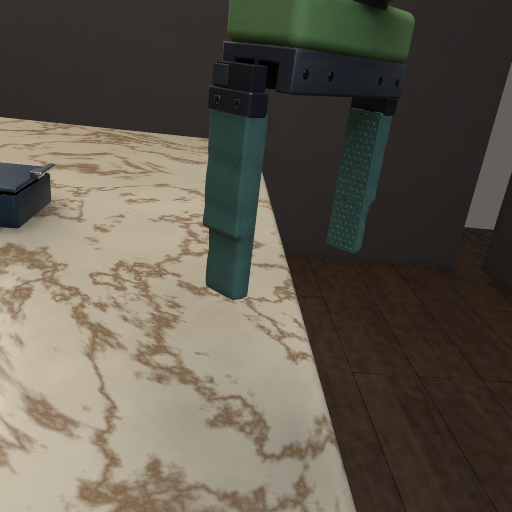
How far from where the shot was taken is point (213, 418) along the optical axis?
13.74 inches

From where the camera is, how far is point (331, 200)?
8.395 feet

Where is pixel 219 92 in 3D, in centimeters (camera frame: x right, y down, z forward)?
(-1.7, -7.6, 22.7)

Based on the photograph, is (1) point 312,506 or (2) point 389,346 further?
(2) point 389,346

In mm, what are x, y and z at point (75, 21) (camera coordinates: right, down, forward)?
(-808, -1050, 2178)

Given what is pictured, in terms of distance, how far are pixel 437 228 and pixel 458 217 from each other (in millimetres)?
123

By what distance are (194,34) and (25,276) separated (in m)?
1.99

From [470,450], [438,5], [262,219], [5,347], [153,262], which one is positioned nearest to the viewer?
[5,347]

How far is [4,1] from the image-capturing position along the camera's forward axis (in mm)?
2134

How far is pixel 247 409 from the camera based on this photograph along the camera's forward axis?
0.36m

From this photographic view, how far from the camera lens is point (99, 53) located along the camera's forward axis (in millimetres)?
2232

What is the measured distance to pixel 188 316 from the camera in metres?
0.48

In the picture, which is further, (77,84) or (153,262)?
(77,84)

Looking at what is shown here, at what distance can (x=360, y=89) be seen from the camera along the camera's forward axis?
263 millimetres

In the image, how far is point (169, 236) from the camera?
0.67 meters

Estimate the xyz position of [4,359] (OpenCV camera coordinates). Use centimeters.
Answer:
(-19.9, 8.2, 38.5)

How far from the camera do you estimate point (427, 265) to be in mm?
2733

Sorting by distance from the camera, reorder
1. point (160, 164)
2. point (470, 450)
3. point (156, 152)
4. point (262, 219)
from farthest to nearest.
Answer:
point (470, 450)
point (156, 152)
point (160, 164)
point (262, 219)

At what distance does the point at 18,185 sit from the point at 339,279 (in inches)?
77.32

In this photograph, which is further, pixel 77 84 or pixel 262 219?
pixel 77 84

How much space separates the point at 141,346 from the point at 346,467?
105.9cm

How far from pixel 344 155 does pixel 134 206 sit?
1.685 feet

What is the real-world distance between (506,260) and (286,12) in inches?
106.83
